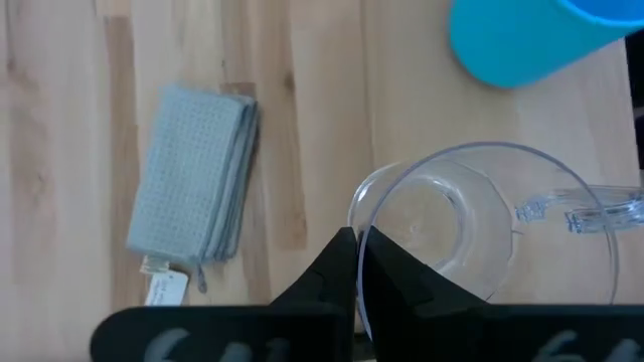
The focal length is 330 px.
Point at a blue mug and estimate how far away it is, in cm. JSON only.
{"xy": [534, 40], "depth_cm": 16.5}
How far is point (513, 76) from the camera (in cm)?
20.2
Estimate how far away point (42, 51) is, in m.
0.351
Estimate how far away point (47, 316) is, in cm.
33.3
